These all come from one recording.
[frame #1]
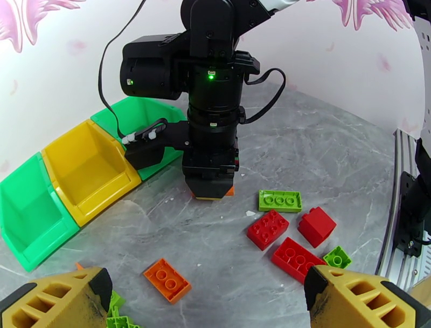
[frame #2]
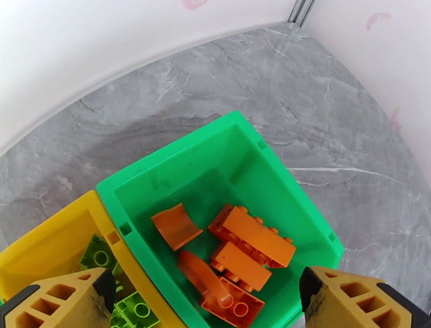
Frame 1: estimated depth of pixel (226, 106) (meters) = 0.210
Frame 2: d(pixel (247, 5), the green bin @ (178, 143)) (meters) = 0.349
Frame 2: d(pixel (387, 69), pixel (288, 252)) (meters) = 0.470
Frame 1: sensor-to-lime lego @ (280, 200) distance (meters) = 0.319
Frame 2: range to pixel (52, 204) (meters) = 0.187
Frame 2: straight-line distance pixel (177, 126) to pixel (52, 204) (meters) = 0.167
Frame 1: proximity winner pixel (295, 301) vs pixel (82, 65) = pixel (295, 301)
